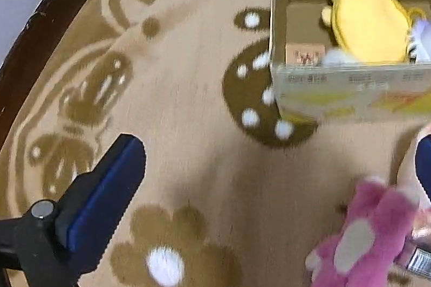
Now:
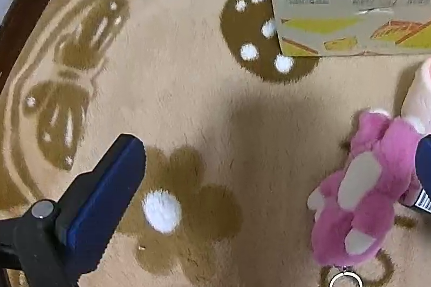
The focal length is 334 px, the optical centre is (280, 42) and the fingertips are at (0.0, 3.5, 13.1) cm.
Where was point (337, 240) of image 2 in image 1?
out of view
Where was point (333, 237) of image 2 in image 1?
out of view
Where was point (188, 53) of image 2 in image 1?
[190, 117]
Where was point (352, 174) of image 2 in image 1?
[348, 238]
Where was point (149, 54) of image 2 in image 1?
[153, 116]
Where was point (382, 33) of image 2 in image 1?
[379, 102]
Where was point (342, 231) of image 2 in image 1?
out of view
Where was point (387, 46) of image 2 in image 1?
[384, 113]
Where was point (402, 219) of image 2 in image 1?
[397, 276]
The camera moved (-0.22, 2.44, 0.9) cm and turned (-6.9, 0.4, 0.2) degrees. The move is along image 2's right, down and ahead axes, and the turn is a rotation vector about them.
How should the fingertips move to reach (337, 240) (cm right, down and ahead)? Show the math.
Match in image 1: out of view, so can't triangulate
Depth by eye ≈ 18.4 cm
Right of the camera ≈ 3.7 cm
Down from the camera ≈ 12.7 cm
From the fingertips = (right, down, depth) − fingertips = (3.7, 12.7, 18.4) − (0.0, 3.5, 13.1) = (3.7, 9.2, 5.3) cm
If I closed now, would that point be between the fingertips? no
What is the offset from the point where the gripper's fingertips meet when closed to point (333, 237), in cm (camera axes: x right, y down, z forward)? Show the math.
Match in image 1: out of view, so can't triangulate
Depth by eye ≈ 18.7 cm
Right of the camera ≈ 3.4 cm
Down from the camera ≈ 12.6 cm
From the fingertips = (right, down, depth) − fingertips = (3.4, 12.6, 18.7) − (0.0, 3.5, 13.1) = (3.4, 9.1, 5.6) cm
If I closed now, would that point be between the fingertips? no
